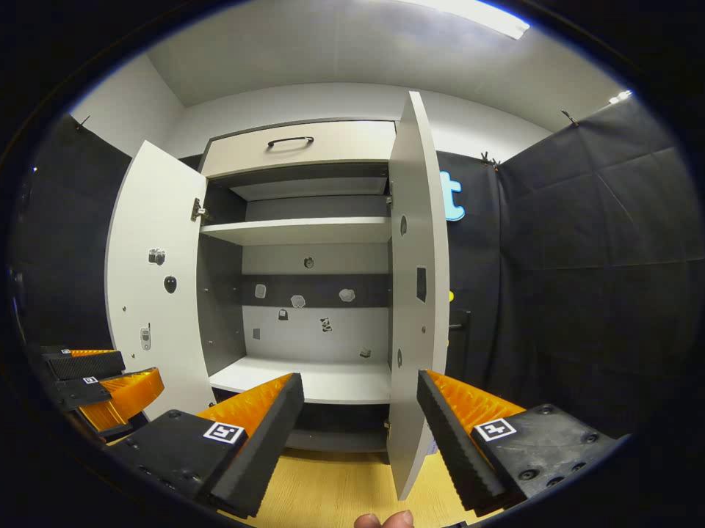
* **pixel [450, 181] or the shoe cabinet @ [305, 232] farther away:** Pixel [450, 181]
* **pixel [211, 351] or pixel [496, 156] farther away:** Pixel [496, 156]
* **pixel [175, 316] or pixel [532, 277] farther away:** Pixel [532, 277]
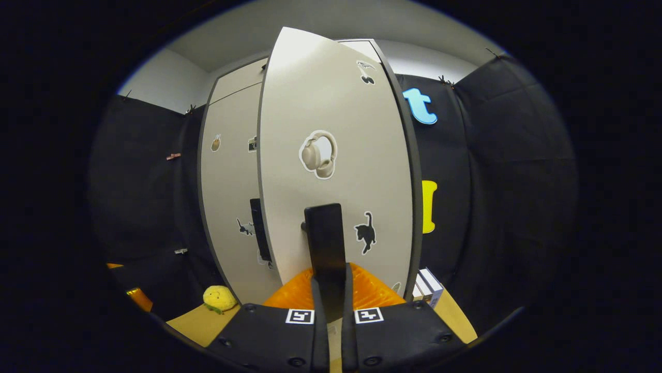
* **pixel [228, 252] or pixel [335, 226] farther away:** Pixel [228, 252]
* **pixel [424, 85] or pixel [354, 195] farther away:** Pixel [424, 85]
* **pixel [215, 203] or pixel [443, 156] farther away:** Pixel [443, 156]
